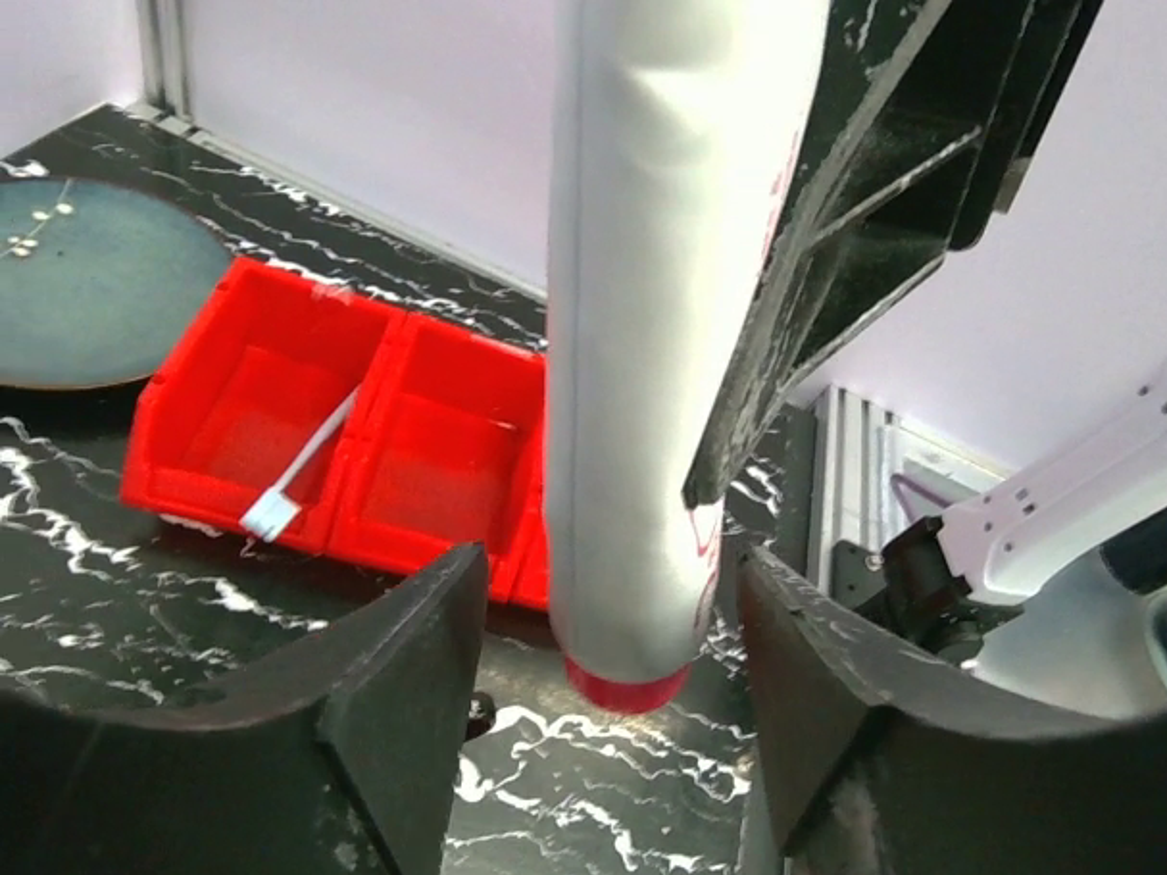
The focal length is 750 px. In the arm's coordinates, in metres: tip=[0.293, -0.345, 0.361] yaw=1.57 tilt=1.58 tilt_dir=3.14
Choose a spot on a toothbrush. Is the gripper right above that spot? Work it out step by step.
Toothbrush: pixel (272, 512)
Spot straight below the gripper: (608, 565)
Gap right in the picture ~ -0.115 m
Gap up in the picture ~ 0.187 m
Picture right, in the arm's axes = (cos(yaw), sin(yaw)) = (cos(1.57), sin(1.57)) = (0.001, 1.000)
Picture up, in the arm's axes = (-sin(yaw), cos(yaw)) = (-1.000, 0.001)
Move = gap right * picture right + gap up * picture up = -0.115 * (0.001, 1.000) + 0.187 * (-1.000, 0.001) = (-0.187, -0.115) m
Goal = tip + move = (0.293, -0.345) + (-0.187, -0.115) = (0.106, -0.460) m
Length of the move = sqrt((-0.187)**2 + (-0.115)**2) = 0.220 m
Lined up (within 0.02 m)? 0.220 >= 0.02, so no
